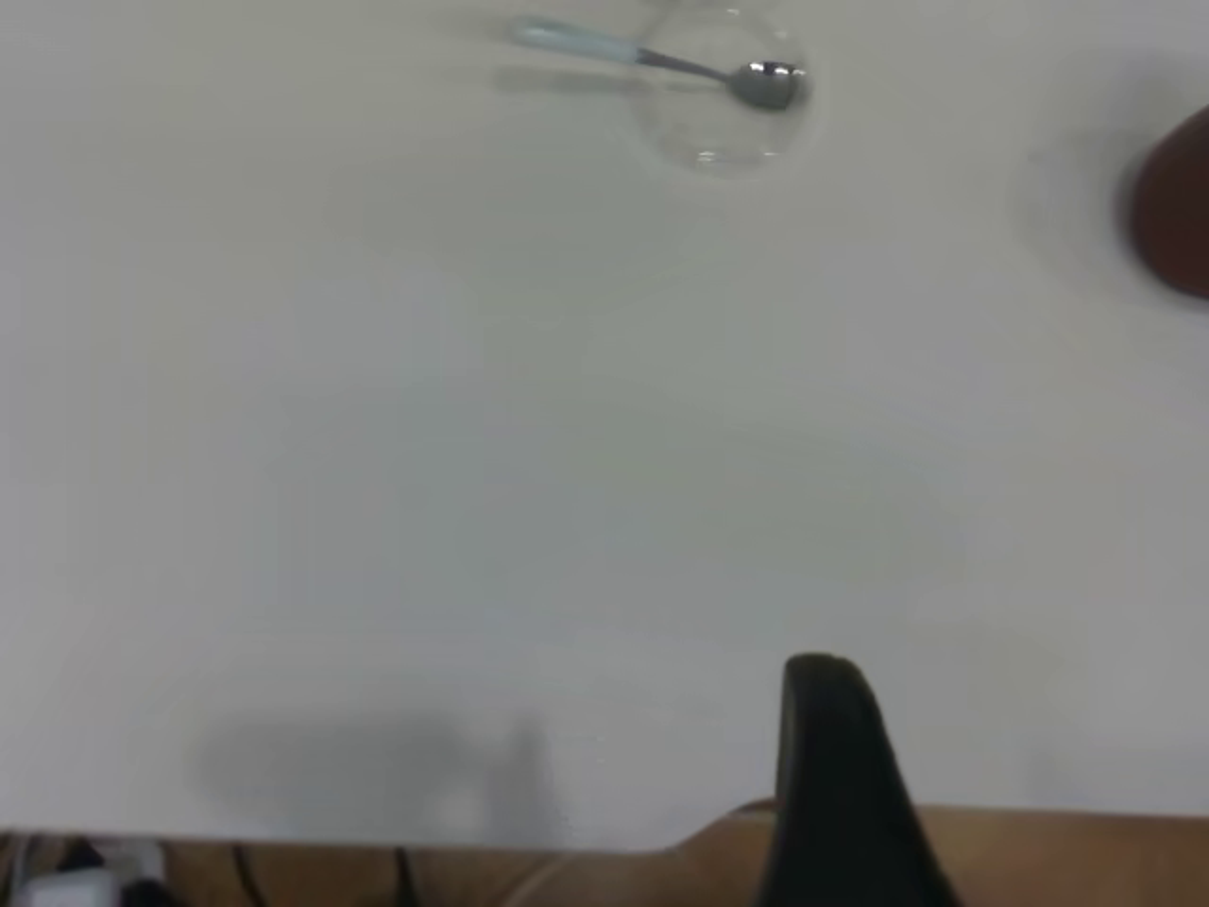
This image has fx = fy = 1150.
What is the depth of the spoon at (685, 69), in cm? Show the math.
Real size ≈ 13.8 cm
Endpoints: (512, 37), (804, 91)
Size in the image = √((804 - 512)² + (91 - 37)²) = 297 px
Depth = focal length · real size / size in the image = 1150 · 13.8 / 297 = 53.4 cm
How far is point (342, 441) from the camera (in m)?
0.480
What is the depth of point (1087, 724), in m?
0.498
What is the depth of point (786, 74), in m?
0.546
